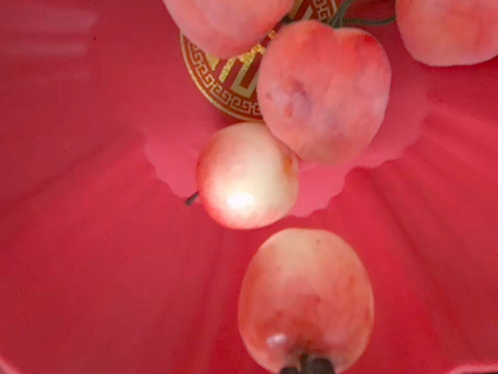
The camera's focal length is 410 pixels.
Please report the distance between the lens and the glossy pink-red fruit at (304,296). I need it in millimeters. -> 94mm
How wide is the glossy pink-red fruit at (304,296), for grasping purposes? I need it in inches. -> 1.3in
